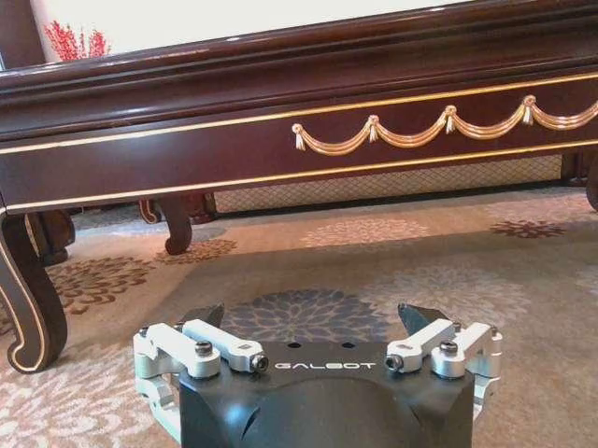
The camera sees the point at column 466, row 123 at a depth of 21 inches.
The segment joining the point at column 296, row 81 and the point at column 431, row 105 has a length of 8 inches.
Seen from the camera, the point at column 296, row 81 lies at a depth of 21 inches.
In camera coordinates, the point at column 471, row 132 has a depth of 21 inches.
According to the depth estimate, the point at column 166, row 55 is 20 inches from the camera.
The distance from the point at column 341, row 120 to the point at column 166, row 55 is 10 inches.
